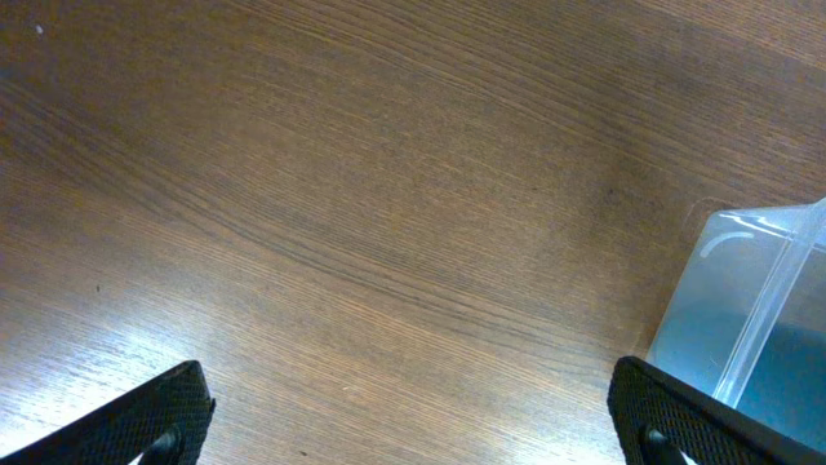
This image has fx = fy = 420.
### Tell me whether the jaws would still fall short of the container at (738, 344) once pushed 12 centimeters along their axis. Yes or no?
no

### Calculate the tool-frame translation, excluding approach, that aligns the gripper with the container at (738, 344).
right: 16.5 centimeters and down: 7.1 centimeters

